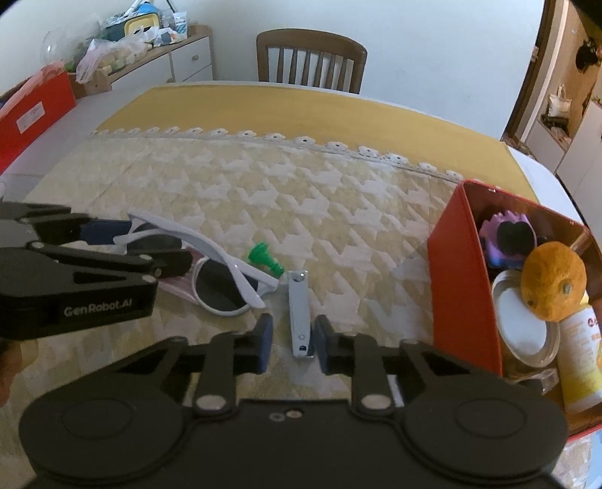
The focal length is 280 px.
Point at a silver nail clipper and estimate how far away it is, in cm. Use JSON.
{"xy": [297, 279], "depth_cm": 17.8}
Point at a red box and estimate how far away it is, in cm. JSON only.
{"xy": [465, 325], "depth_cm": 13.0}
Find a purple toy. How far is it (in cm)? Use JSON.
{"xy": [508, 238], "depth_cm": 15.5}
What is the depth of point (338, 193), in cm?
24.4
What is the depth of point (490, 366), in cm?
9.7
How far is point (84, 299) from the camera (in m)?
0.083
